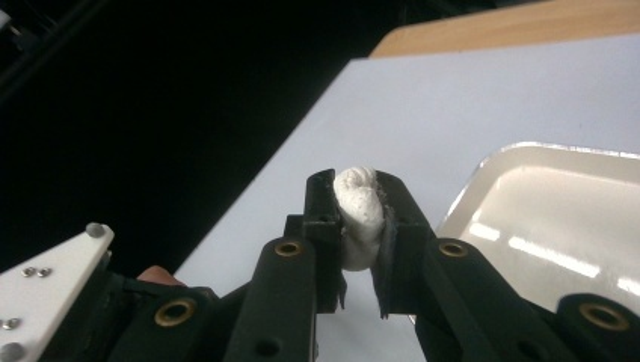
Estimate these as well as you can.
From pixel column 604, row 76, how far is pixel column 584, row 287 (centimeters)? About 16.8cm.
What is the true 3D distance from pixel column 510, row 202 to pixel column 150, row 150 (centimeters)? About 49.0cm.
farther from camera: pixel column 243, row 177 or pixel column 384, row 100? Pixel column 243, row 177.
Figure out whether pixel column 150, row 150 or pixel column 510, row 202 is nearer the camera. Pixel column 510, row 202.
